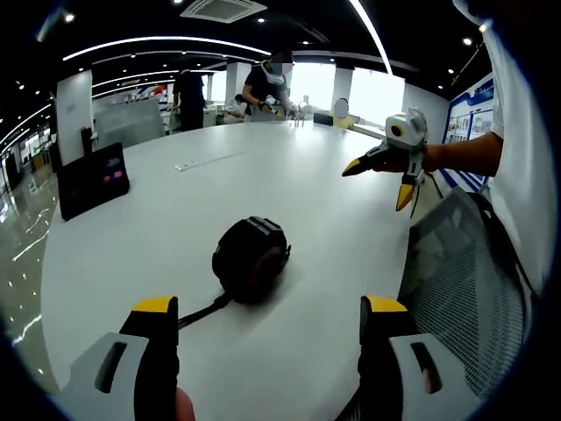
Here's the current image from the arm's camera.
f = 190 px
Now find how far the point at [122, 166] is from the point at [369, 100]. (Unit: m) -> 5.873 meters
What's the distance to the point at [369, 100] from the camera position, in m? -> 4.176 meters
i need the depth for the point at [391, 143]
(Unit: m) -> 0.298 meters
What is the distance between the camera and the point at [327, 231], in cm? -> 32.4 centimeters
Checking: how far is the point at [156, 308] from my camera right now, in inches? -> 3.0 inches
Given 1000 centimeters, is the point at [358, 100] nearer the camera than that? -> yes
